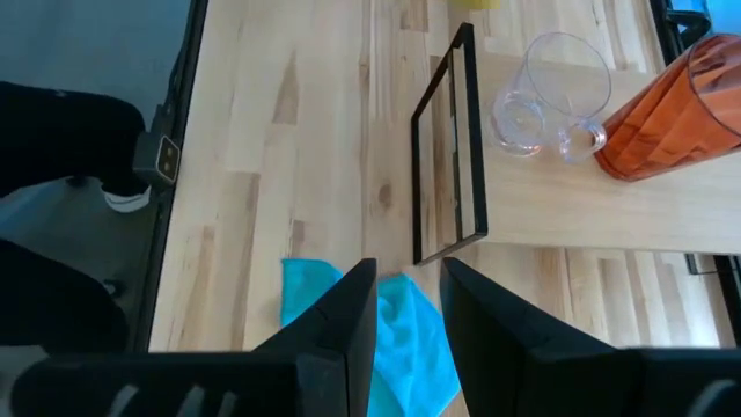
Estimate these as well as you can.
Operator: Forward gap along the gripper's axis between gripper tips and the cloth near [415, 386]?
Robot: 8.7 inches.
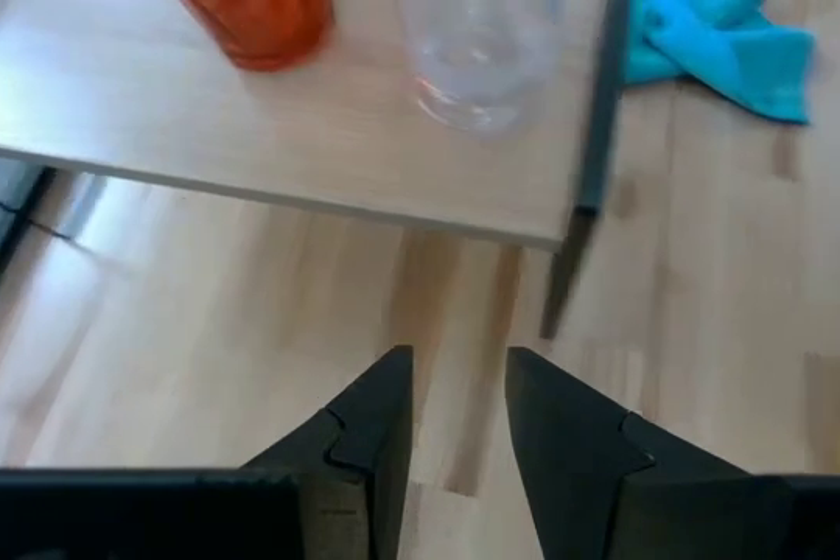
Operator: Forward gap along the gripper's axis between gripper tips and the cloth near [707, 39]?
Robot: 13.1 inches.
